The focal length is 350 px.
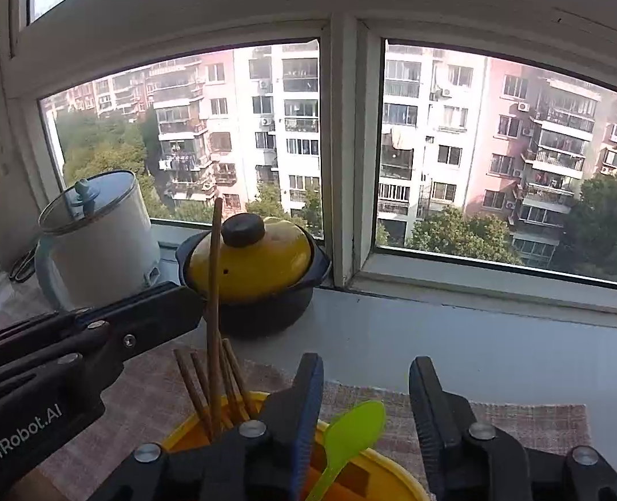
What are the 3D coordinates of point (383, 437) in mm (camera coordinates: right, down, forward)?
(66, 175, 291)

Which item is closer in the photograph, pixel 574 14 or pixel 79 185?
pixel 574 14

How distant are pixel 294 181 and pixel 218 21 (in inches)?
9.47

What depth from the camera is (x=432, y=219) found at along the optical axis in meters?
0.445

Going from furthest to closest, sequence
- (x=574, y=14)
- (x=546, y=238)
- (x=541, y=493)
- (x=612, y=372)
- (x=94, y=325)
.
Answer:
(x=546, y=238)
(x=612, y=372)
(x=574, y=14)
(x=94, y=325)
(x=541, y=493)

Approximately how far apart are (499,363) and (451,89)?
32.0cm

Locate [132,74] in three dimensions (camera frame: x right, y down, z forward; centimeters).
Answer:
(-28.5, -27.4, 45.2)

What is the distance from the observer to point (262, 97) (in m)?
0.421

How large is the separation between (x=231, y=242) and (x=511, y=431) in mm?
356

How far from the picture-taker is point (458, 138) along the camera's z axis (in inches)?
14.61

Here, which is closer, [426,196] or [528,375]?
[528,375]

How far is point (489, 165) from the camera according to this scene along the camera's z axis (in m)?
0.376

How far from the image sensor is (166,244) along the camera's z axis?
572mm

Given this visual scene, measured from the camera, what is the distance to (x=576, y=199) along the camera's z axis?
1.155ft

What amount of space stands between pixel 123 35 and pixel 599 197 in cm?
65.8

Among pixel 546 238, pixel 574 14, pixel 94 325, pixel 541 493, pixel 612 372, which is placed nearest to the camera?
pixel 541 493

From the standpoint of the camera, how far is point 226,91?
16.94 inches

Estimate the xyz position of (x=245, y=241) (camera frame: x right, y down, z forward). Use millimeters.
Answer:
(-69, -10, 380)

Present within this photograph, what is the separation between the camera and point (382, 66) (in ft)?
1.141

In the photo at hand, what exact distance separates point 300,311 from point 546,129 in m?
0.363

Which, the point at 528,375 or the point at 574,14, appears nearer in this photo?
the point at 574,14

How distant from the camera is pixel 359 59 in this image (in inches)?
12.60

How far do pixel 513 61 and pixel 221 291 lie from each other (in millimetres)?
398
